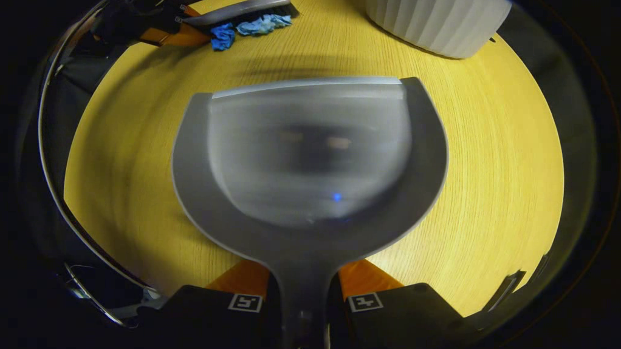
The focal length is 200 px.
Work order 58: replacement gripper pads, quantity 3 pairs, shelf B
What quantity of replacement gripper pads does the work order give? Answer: 3 pairs
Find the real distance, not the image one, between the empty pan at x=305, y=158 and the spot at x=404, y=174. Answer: 81 mm
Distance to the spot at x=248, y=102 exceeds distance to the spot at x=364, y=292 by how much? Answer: 75 mm
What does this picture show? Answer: A gripper holds a grey dustpan over a round, light wooden table, with a brush, crumpled blue scraps and a pale ribbed container near the far edge.
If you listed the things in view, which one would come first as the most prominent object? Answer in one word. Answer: Dustpan
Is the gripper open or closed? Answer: The gripper is closed around a handle.
